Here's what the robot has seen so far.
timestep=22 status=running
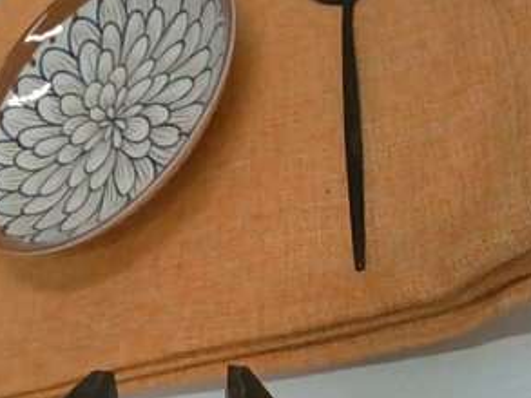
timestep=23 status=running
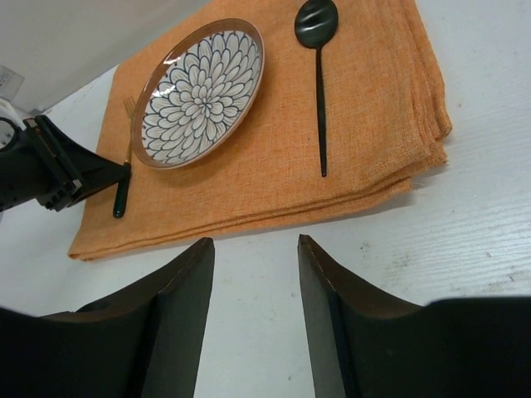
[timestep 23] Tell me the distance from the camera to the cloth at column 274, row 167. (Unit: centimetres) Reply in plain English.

The depth of the cloth at column 274, row 167 is 31.4cm.

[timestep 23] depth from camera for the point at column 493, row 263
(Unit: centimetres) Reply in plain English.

The estimated depth of the point at column 493, row 263 from the camera is 21.1cm.

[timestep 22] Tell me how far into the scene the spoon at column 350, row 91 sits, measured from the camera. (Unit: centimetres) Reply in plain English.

The spoon at column 350, row 91 appears at a camera distance of 35.1cm.

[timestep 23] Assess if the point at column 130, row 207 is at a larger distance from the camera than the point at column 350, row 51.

Yes.

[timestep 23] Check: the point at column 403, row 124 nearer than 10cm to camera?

No.

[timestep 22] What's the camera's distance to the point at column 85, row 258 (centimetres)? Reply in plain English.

The point at column 85, row 258 sits 39.5cm from the camera.

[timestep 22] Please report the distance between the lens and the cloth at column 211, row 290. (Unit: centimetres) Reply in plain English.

Relative to the camera, the cloth at column 211, row 290 sits at a depth of 32.9cm.

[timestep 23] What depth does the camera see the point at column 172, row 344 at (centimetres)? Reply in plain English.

The point at column 172, row 344 has a depth from the camera of 8.3cm.

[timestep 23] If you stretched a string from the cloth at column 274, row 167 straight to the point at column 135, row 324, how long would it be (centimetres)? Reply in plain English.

Taking depth into account, the cloth at column 274, row 167 and the point at column 135, row 324 are 26.0cm apart.

